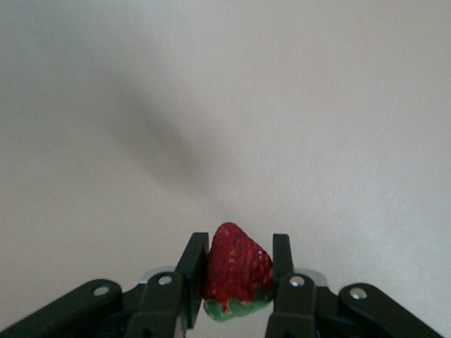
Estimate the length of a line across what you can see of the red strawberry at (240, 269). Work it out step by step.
True span: about 3.1 cm
Edges: (236, 317), (244, 233)
Apparent span = sqrt((244 - 236)^2 + (317 - 233)^2) = 84 px
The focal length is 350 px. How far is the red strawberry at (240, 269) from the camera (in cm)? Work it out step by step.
Depth = focal length * true span / apparent span = 350 * 3.1 / 84 = 12.9 cm
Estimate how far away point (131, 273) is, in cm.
24.9
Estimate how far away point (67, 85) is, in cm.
23.5
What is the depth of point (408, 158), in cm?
26.2
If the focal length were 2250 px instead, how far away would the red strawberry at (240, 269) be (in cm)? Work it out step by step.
Depth = focal length * true span / apparent span = 2250 * 3.1 / 84 = 83.0 cm
